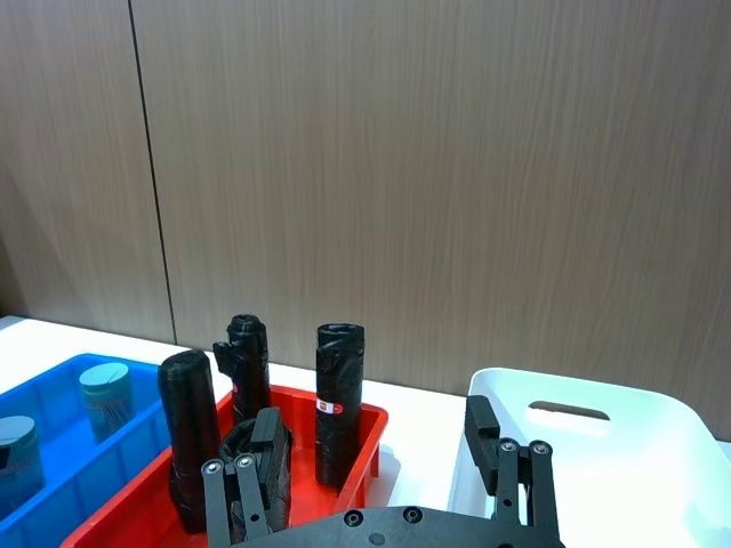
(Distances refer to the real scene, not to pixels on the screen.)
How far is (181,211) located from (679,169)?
0.64 m

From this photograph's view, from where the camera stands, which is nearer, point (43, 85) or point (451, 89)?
point (451, 89)

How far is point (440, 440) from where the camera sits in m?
0.53

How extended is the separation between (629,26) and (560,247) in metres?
0.23

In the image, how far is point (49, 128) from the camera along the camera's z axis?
685mm

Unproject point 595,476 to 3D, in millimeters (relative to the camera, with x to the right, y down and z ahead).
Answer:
(237, 207, 456)

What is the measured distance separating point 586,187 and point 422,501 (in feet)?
1.24

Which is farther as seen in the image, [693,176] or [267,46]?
[267,46]

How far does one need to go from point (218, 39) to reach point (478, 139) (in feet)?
1.17

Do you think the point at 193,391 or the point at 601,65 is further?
the point at 601,65

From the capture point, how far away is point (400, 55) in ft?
1.69

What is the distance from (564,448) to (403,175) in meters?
0.35

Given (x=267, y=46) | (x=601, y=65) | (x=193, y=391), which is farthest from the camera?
(x=267, y=46)

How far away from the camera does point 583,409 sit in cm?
56.7

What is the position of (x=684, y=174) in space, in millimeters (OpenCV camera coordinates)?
(335, -105, 465)

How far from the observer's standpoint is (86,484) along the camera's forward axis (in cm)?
38.9

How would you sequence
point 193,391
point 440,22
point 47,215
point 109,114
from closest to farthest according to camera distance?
point 193,391 < point 440,22 < point 109,114 < point 47,215

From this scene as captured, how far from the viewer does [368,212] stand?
1.918 ft

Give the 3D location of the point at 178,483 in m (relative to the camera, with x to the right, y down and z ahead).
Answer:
(-0.159, 0.180, 0.384)

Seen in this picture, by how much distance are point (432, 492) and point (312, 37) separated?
0.53m

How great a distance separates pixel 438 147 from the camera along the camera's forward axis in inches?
20.99

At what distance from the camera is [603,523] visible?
1.375 feet

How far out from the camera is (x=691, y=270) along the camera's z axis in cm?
48.9
